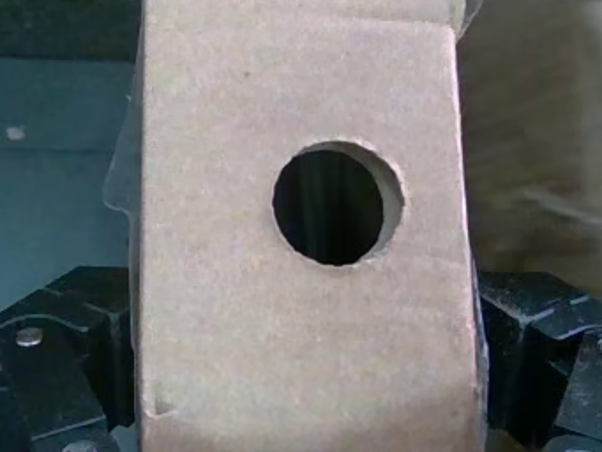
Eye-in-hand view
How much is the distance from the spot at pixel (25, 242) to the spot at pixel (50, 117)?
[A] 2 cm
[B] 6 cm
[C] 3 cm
B

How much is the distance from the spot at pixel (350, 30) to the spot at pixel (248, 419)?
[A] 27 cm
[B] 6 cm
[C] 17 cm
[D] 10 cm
B

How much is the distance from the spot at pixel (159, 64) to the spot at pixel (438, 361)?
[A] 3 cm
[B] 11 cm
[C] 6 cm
C

